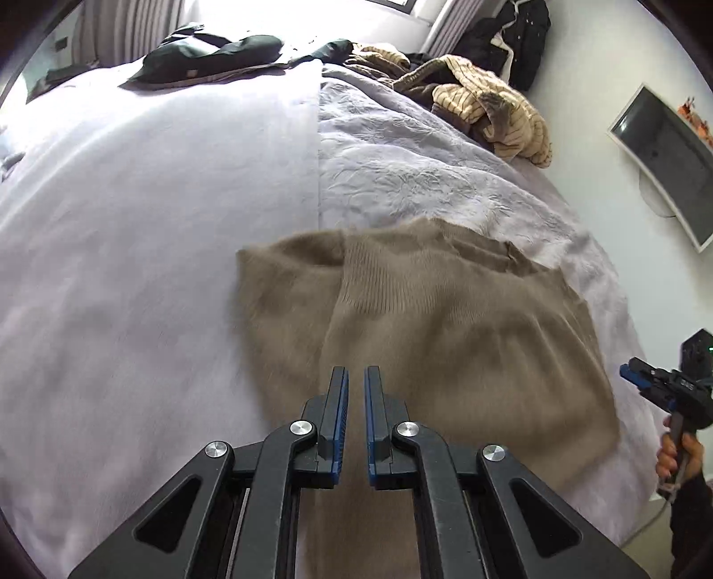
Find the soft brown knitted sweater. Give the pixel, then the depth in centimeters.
(445,338), 20.1 cm
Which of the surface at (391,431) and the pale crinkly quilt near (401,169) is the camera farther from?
the pale crinkly quilt near (401,169)
